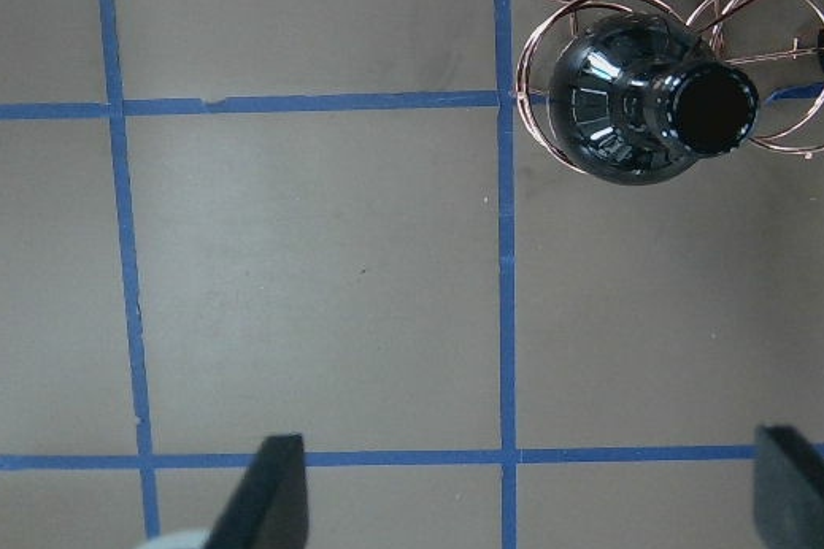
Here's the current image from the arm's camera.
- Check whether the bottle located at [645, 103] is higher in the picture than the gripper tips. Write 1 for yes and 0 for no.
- 1
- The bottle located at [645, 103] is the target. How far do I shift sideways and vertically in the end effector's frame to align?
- right 4.4 centimetres; up 7.4 centimetres
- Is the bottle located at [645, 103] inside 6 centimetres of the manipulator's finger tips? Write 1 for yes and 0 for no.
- 0
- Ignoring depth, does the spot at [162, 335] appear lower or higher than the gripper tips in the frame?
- higher
